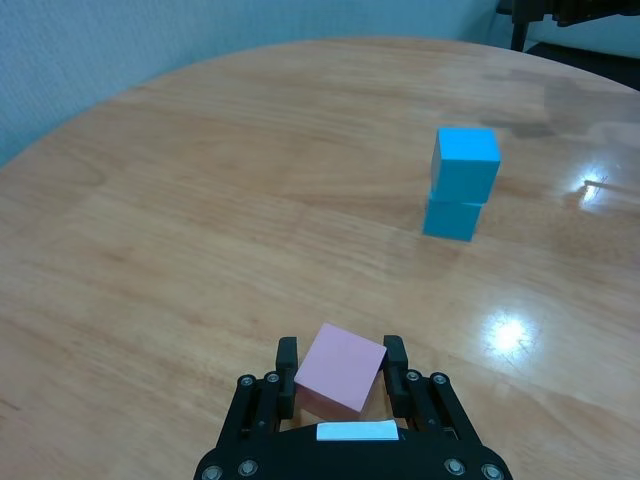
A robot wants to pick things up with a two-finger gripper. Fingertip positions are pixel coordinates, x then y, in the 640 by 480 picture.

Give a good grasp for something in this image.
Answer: [[411, 182], [504, 189]]

